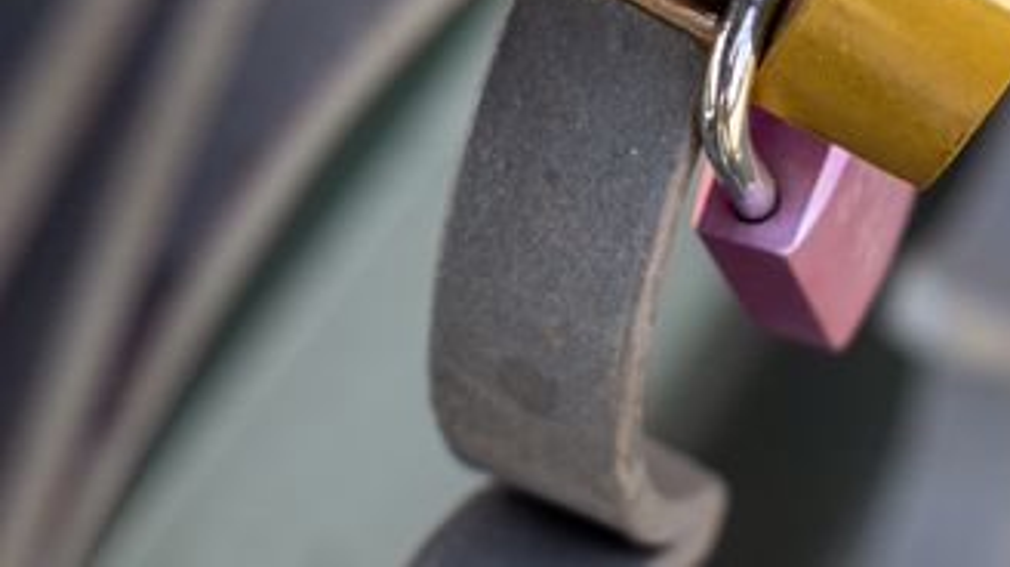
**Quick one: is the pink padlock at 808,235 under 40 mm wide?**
Yep.

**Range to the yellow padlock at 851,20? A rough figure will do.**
366 mm.

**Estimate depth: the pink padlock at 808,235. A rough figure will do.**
406 mm.

